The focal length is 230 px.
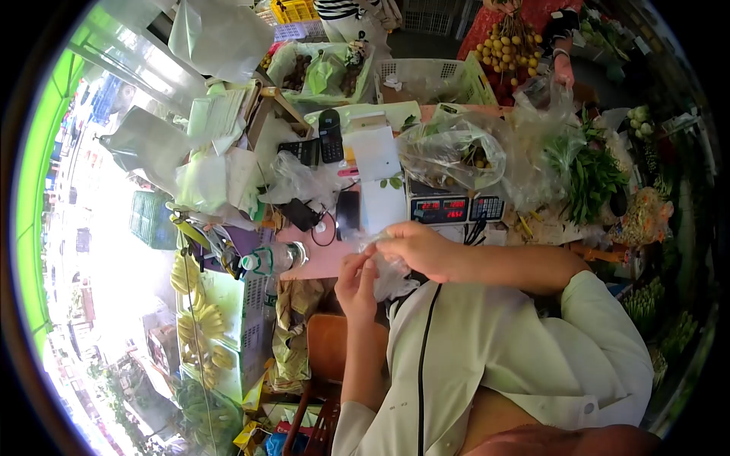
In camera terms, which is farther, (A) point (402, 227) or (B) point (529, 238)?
(B) point (529, 238)

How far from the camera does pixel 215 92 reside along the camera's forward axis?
419 millimetres

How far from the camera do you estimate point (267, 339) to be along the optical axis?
1.419m

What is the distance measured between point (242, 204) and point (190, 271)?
2.874 ft

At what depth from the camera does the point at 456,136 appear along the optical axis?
393mm

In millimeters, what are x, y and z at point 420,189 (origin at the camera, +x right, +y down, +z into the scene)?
(135, -115, 654)

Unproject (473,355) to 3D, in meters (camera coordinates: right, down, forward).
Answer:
(0.124, 0.157, 0.240)

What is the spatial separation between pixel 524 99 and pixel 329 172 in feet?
2.341

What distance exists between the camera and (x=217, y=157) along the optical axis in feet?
1.470

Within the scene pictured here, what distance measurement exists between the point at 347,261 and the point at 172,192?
1.616 feet

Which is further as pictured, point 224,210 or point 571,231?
point 571,231

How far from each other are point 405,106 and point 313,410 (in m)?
1.608

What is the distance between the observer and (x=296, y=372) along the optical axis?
1.033 metres

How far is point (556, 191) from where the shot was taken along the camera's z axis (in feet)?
2.067

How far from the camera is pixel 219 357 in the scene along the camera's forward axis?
1.015m

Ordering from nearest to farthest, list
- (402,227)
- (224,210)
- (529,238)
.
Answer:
1. (402,227)
2. (224,210)
3. (529,238)

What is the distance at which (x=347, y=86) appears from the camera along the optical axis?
914 mm

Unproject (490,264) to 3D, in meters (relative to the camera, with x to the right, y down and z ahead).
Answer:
(0.166, 0.050, 0.301)

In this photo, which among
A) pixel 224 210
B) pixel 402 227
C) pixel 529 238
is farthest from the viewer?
pixel 529 238

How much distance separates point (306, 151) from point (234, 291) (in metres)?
0.857

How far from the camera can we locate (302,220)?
2.310ft

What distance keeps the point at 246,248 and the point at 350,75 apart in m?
0.856

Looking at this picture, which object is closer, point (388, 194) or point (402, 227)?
point (402, 227)
